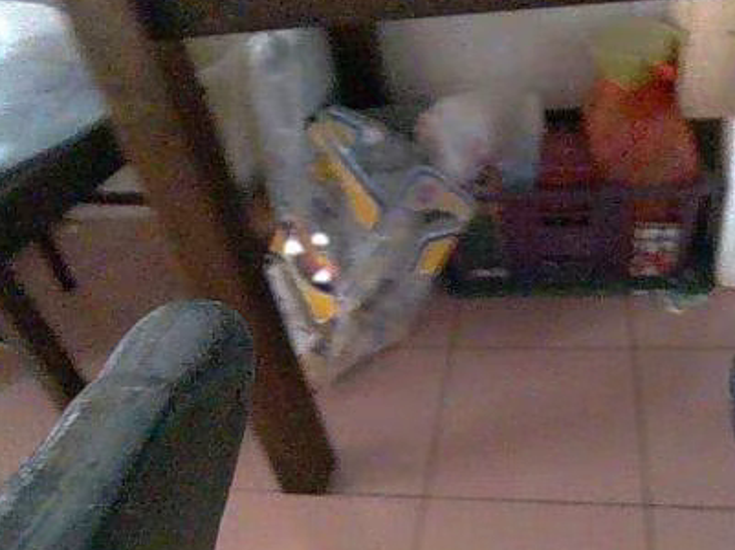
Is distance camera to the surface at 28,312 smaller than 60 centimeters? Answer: no
